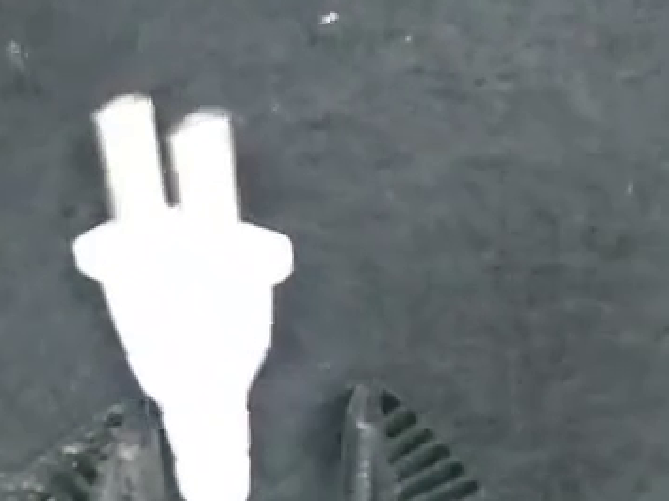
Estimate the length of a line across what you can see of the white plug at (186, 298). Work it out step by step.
True size: about 2.5 cm
Edges: (116, 331), (292, 250)
Size in the image = sqrt((292 - 116)^2 + (331 - 250)^2) = 194 px
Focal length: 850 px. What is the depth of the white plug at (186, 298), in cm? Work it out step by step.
Distance = focal length * true size / size in the image = 850 * 2.5 / 194 = 11.0 cm
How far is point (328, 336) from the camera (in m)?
0.12
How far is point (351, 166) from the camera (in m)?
0.11
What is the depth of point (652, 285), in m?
0.12
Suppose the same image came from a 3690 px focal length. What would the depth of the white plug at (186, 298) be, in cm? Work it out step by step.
Distance = focal length * true size / size in the image = 3690 * 2.5 / 194 = 47.6 cm
